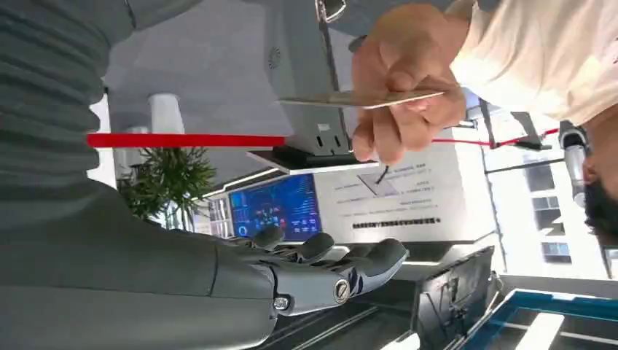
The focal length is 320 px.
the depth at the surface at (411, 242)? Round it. 12 feet.
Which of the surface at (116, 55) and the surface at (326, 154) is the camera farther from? The surface at (116, 55).
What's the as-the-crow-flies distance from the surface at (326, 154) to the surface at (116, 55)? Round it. 4 feet.
